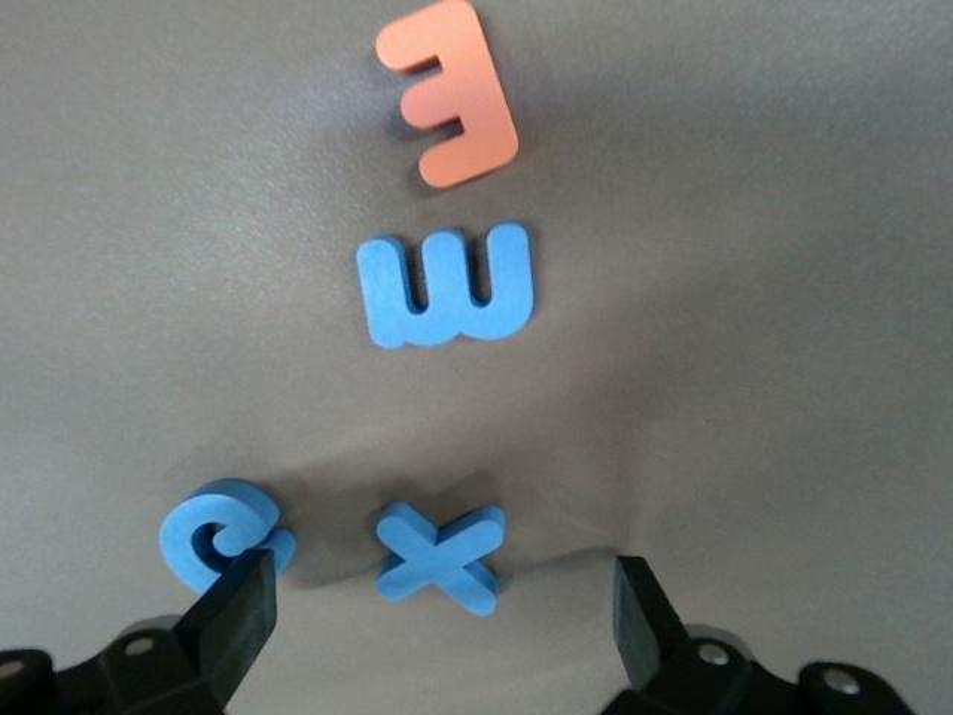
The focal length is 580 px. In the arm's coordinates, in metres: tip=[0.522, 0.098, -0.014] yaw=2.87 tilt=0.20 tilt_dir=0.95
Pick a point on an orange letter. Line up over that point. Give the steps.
Orange letter: pixel (441, 33)
Going straight down, the gripper lands at: (444, 582)
Gap right in the image ≈ 0.007 m
Gap up in the image ≈ 0.136 m
Image right, in the arm's axes = (cos(yaw), sin(yaw)) = (cos(2.87), sin(2.87)) = (-0.963, 0.268)
Image up, in the arm's axes = (-sin(yaw), cos(yaw)) = (-0.268, -0.963)
Move = gap right * image right + gap up * image up = 0.007 * (-0.963, 0.268) + 0.136 * (-0.268, -0.963) = (-0.043, -0.129) m
Target = tip + move = (0.522, 0.098) + (-0.043, -0.129) = (0.479, -0.031) m
Length of the move = sqrt((-0.043)^2 + (-0.129)^2) = 0.136 m
Lined up to begin with (within 0.02 m)? 0.136 >= 0.02, so no
